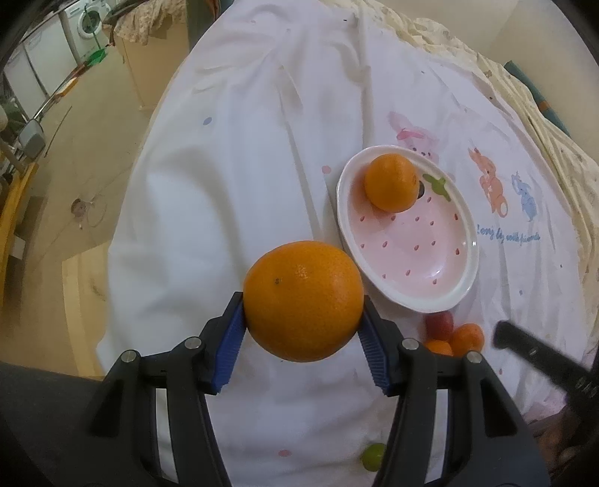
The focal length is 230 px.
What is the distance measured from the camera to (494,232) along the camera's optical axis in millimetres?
263

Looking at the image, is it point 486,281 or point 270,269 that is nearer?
point 270,269

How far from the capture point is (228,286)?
16.7 centimetres

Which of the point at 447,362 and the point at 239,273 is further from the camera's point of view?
the point at 239,273

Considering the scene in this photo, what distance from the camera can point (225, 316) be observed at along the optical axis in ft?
0.30

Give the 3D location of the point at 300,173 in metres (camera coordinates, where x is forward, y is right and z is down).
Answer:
(0.220, 0.000, -0.066)

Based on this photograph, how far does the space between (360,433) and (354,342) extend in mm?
93

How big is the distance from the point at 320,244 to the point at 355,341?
120 millimetres

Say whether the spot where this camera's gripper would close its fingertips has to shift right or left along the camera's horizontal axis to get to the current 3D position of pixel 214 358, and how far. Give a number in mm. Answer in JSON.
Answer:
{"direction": "left", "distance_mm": 30}

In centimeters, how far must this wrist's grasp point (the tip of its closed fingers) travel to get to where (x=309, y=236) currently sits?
8.4

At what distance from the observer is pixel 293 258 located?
4.09 inches

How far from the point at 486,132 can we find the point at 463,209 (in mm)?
308

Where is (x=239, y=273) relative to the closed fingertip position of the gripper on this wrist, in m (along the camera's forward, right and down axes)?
(0.042, -0.047, -0.010)

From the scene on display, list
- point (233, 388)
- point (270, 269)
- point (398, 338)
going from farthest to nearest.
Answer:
point (233, 388)
point (270, 269)
point (398, 338)

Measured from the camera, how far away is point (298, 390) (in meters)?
0.16

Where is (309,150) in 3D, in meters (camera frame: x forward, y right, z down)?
(0.231, 0.009, -0.095)

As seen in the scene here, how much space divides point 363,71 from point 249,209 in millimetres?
295

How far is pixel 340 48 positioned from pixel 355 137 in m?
0.24

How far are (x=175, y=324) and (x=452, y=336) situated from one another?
26.7 centimetres

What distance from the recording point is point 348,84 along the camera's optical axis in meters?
0.29

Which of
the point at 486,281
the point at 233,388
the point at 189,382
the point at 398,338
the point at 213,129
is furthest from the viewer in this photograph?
the point at 486,281

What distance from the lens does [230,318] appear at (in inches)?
3.60

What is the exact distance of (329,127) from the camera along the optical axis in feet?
0.82

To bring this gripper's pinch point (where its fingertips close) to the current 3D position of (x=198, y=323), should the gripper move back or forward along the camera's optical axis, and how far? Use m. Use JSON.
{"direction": "forward", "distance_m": 0.019}

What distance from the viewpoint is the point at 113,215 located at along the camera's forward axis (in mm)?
644

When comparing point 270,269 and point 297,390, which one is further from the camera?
point 297,390

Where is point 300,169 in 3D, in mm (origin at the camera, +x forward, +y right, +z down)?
(221, 0, -70)
